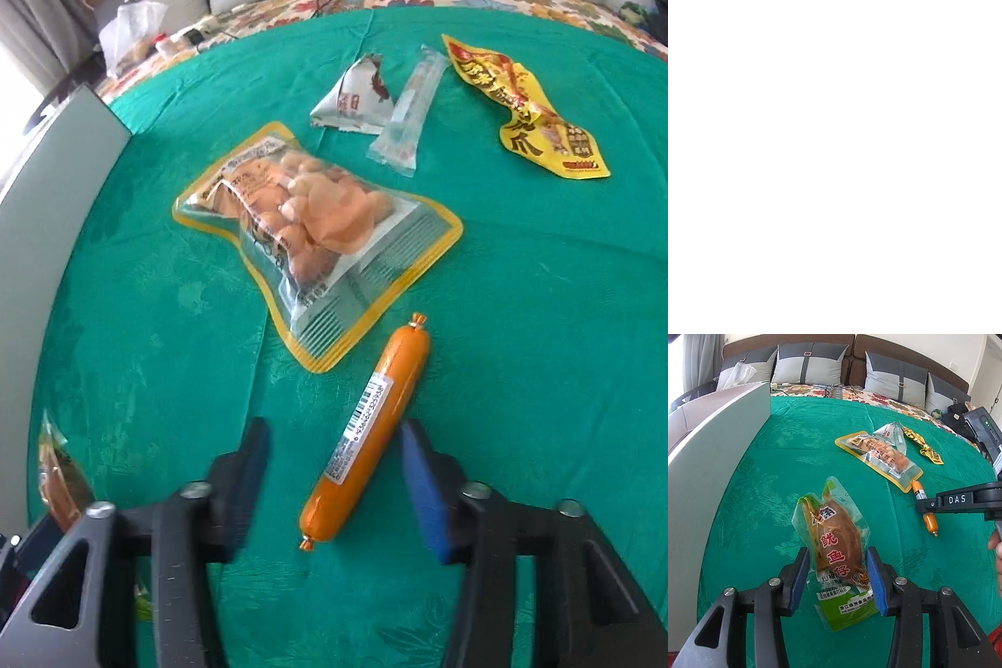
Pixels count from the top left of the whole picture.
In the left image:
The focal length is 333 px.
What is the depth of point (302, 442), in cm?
13.5
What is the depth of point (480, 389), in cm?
12.2
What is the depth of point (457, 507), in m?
0.069
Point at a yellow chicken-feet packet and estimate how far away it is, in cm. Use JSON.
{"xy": [536, 108], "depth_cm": 13.6}
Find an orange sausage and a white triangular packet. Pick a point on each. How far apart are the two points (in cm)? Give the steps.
Orange sausage: at (369, 432), depth ≈ 11.5 cm
White triangular packet: at (353, 97), depth ≈ 16.3 cm
Difference in the image plane ≈ 18.0 cm
Depth difference = 16.3 − 11.5 = 4.8 cm
Straight-line distance = √(difference in the image plane² + depth difference²) = √(18.0² + 4.8²) = 18.6 cm
